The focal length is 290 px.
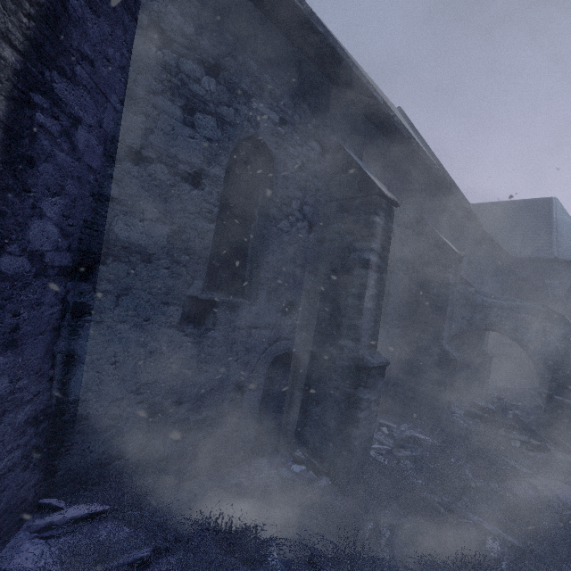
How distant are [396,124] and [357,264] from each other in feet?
11.5

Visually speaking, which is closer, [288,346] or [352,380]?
[352,380]

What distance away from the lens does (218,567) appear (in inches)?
111

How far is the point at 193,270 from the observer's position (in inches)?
159

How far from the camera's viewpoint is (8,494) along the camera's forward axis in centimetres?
270

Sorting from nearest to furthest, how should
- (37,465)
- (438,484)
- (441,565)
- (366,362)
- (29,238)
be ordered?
(29,238), (37,465), (441,565), (366,362), (438,484)

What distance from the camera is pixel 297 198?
5.22 m

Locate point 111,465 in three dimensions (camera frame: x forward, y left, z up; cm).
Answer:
(359, 218, -226)

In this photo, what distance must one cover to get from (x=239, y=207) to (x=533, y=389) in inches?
634

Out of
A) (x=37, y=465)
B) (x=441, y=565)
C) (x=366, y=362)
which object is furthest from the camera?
(x=366, y=362)

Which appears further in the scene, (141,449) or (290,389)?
(290,389)

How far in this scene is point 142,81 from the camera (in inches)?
133

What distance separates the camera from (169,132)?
365 cm

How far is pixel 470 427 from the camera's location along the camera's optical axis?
7.74 meters

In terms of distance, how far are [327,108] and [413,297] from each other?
5.66 m

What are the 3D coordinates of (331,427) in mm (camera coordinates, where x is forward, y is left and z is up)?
(4965, -799, -2475)

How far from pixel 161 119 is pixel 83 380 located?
3267 mm

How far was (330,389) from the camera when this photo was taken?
5.09m

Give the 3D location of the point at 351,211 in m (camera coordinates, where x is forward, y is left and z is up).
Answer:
(5.26, -1.21, 1.37)

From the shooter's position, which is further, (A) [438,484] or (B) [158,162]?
(A) [438,484]

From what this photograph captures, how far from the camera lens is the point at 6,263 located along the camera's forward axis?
2270mm

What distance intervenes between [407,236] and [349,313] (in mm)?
4401

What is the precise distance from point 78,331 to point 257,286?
8.29ft
